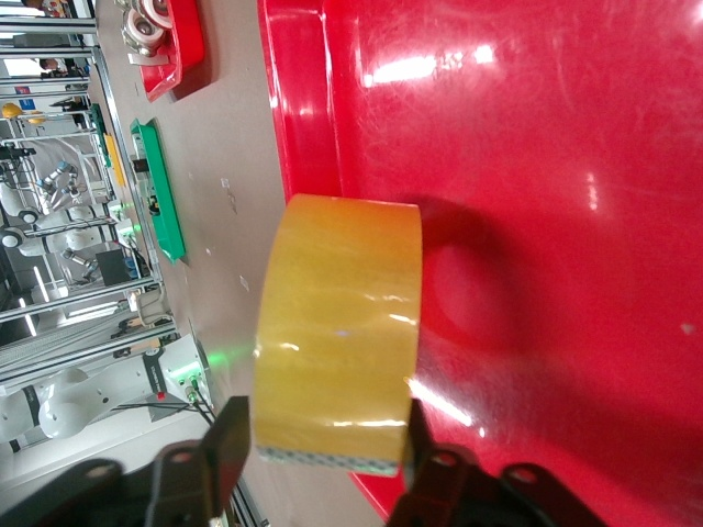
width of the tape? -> 1.8 in
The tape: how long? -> 3.4 in
